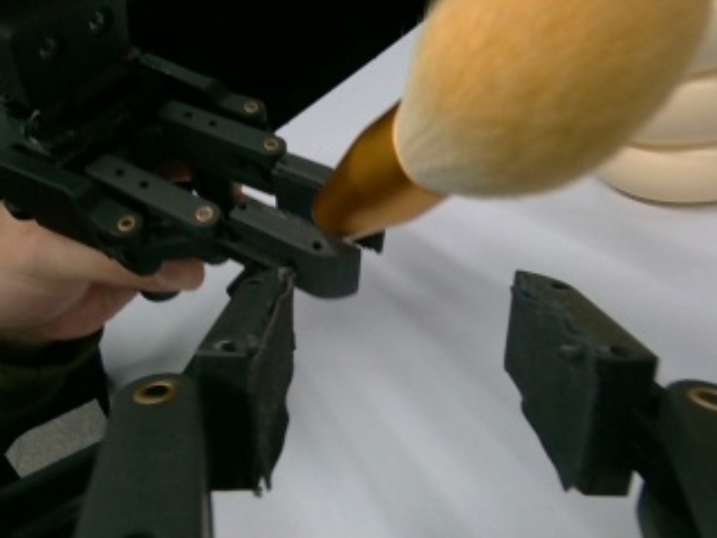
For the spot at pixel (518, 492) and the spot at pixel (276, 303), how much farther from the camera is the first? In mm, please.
About 84 millimetres
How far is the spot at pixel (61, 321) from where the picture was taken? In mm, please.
About 210 millimetres
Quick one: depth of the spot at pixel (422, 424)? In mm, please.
About 208 millimetres
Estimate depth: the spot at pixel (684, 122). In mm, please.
About 193 millimetres
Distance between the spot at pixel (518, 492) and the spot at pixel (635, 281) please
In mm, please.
About 103 millimetres
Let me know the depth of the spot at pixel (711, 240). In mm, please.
About 207 millimetres
